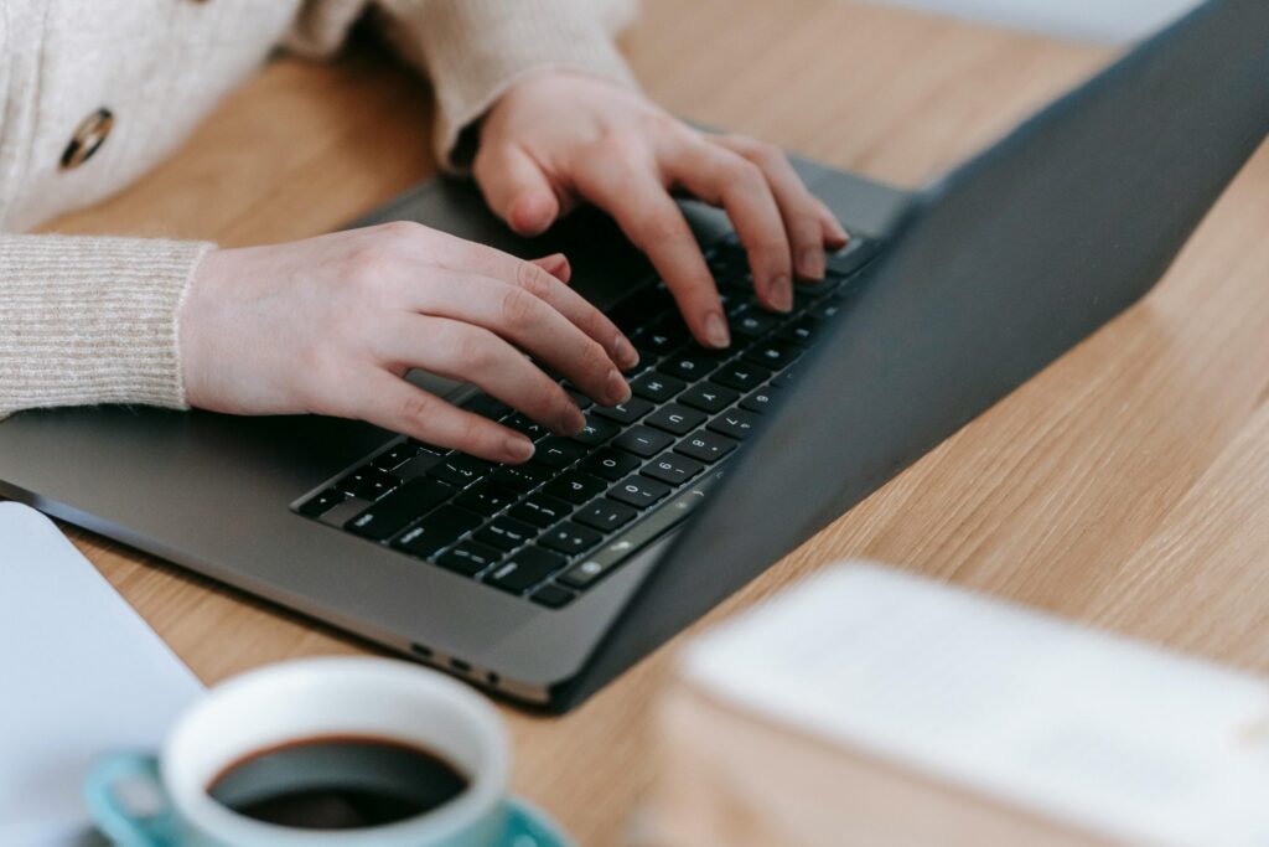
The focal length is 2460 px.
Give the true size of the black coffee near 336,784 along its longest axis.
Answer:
~2.7 inches
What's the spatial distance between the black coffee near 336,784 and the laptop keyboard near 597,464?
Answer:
~8.0 inches
